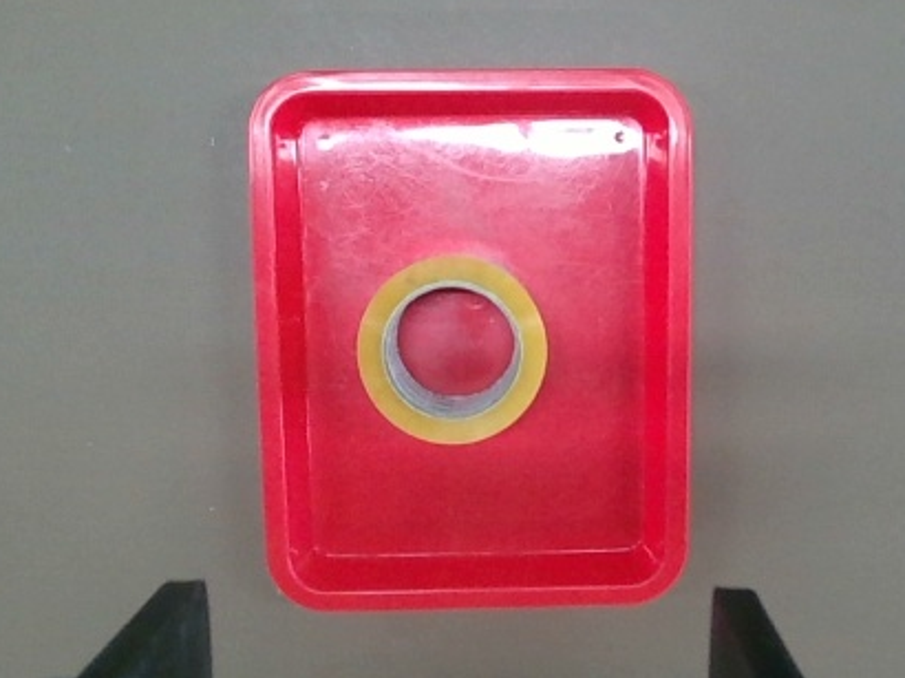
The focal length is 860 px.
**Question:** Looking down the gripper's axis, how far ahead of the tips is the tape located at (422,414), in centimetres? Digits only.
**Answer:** 33

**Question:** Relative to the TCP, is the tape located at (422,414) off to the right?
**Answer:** no

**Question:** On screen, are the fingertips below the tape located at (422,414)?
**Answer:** yes

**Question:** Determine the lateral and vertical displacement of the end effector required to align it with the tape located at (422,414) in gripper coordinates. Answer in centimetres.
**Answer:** 5 to the left, 5 down

